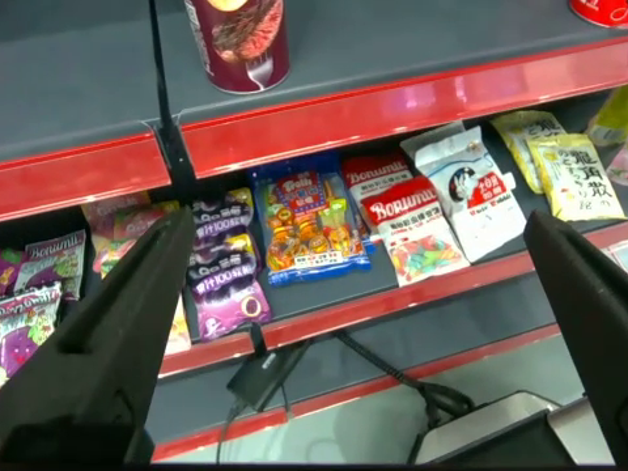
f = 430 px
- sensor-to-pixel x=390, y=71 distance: 327 mm
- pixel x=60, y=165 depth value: 305 mm
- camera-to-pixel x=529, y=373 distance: 1106 mm
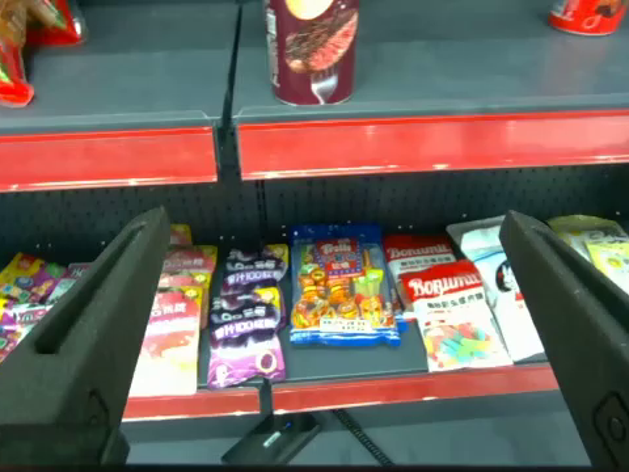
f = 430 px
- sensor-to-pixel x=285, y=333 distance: 653 mm
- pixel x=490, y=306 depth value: 681 mm
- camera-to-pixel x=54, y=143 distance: 310 mm
